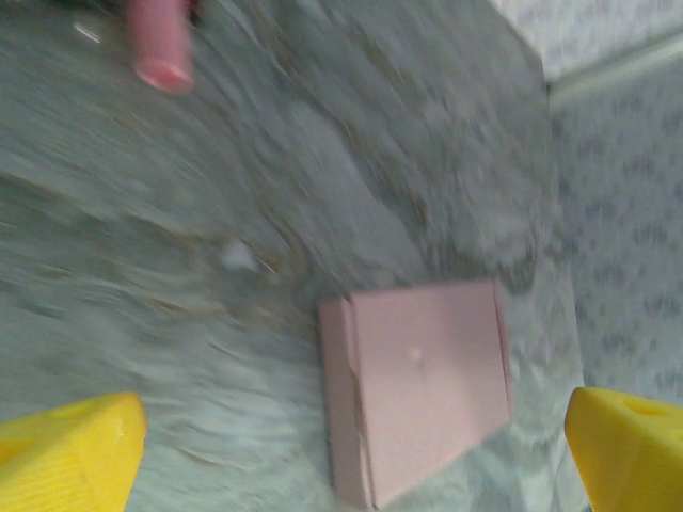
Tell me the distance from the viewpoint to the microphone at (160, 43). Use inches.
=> 8.0 in.
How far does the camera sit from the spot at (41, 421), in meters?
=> 0.076 m.
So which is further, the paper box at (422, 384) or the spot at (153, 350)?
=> The paper box at (422, 384).
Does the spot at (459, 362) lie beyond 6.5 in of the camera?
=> Yep.
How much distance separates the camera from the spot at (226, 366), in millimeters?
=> 237 mm.
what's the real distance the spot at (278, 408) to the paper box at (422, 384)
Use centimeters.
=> 10.8 cm.
